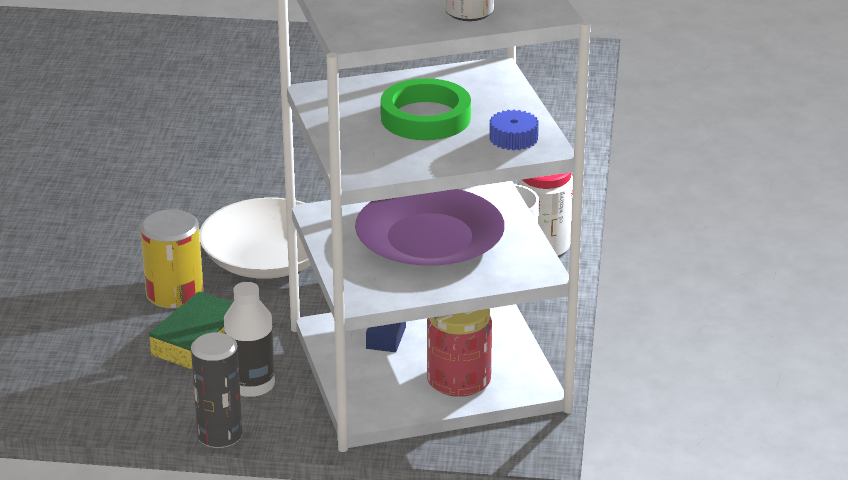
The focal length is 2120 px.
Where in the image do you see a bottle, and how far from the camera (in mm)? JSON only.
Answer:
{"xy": [251, 339], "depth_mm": 2526}

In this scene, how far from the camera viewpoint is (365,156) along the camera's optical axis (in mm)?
2361

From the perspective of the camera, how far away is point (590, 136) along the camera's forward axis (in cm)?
310.6

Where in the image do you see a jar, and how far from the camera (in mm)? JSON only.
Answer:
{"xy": [459, 352], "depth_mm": 2499}

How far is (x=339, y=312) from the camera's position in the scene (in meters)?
2.373

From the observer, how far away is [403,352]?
261.8cm

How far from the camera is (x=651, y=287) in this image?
13.396 ft

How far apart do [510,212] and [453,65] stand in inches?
7.57

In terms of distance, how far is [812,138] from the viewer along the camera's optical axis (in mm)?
4569

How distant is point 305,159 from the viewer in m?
3.051

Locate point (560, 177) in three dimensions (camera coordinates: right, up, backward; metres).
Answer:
(0.178, 0.081, -2.766)

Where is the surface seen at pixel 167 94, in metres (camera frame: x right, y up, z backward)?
(-0.389, 0.221, -3.216)

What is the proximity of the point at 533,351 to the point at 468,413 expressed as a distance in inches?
5.93

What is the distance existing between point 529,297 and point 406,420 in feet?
0.698

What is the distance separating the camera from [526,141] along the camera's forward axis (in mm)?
2373

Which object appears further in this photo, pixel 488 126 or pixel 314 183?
pixel 314 183

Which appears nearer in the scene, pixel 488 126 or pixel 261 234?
pixel 488 126

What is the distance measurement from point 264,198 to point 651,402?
114.2cm

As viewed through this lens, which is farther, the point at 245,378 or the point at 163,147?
the point at 163,147
